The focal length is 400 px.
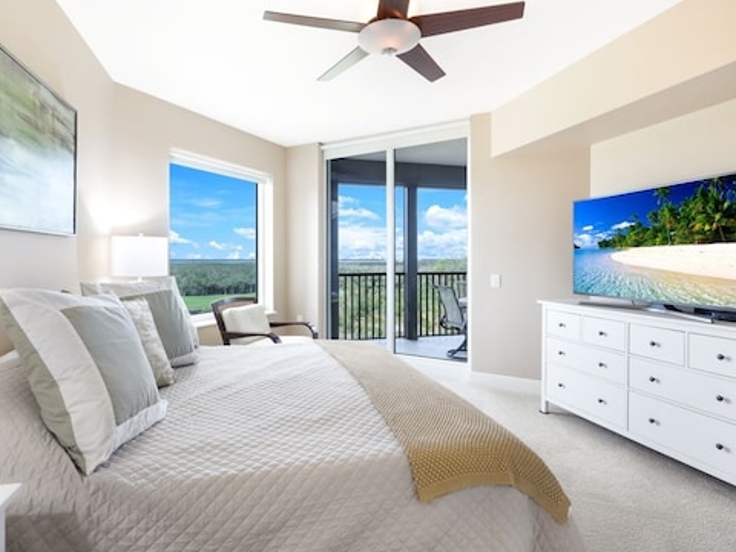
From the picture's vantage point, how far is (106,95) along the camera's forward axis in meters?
2.75

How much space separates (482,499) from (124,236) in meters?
2.70

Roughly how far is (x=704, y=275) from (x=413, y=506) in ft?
7.45

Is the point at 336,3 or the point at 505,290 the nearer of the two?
the point at 336,3

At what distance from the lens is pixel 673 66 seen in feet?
7.18

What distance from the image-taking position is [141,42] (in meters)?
2.38

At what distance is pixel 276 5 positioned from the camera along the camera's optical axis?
209cm

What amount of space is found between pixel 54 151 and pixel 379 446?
211 centimetres

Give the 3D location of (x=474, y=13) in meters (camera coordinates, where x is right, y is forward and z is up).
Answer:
(0.46, 1.74, 1.14)

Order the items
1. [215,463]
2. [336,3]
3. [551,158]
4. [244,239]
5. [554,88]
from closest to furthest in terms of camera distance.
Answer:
[215,463] < [336,3] < [554,88] < [551,158] < [244,239]

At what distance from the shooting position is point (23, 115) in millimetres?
1636

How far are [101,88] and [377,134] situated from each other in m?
2.56

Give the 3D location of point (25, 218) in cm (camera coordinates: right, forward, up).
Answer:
(-150, 168, 25)

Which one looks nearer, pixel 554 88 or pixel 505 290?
pixel 554 88

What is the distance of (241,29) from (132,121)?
1.34 m

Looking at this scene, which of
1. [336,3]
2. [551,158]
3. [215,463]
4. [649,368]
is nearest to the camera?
[215,463]

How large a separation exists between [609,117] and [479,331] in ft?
6.75

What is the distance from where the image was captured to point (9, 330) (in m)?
1.05

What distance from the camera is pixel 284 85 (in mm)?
3028

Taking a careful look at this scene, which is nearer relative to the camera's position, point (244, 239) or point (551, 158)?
point (551, 158)

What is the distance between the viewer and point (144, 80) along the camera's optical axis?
2.89 metres

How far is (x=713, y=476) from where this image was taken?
7.17ft

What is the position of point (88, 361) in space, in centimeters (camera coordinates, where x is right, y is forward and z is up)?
(-78, 109, -24)
